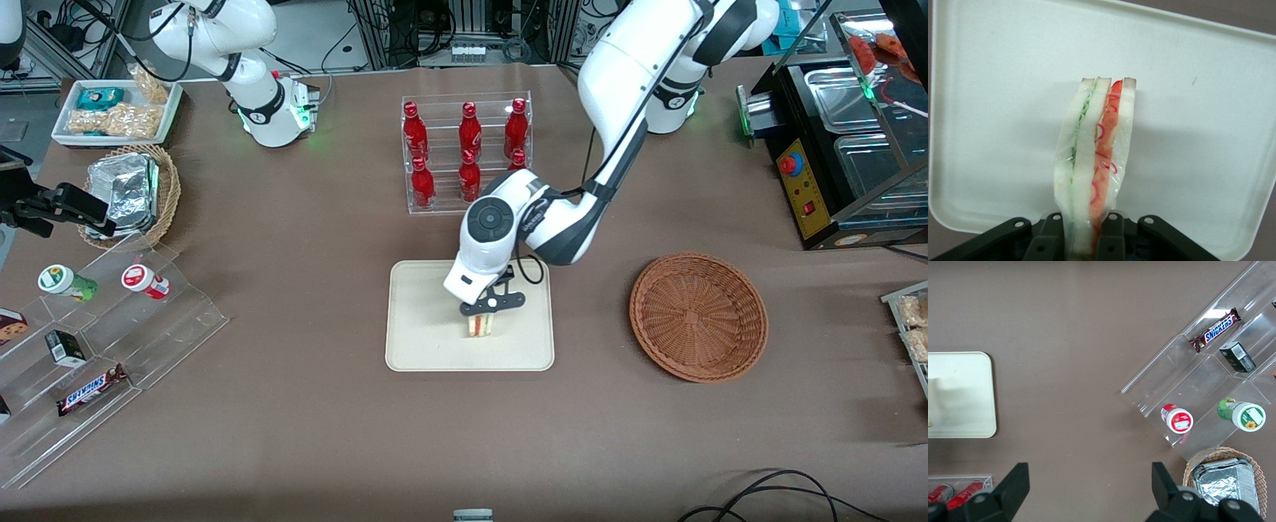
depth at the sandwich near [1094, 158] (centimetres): 12
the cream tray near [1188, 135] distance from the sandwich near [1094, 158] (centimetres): 15
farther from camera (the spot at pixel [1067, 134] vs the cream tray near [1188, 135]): cream tray near [1188, 135]
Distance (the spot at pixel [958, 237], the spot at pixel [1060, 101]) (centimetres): 21
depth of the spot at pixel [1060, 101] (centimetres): 22
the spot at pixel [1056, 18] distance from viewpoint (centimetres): 21
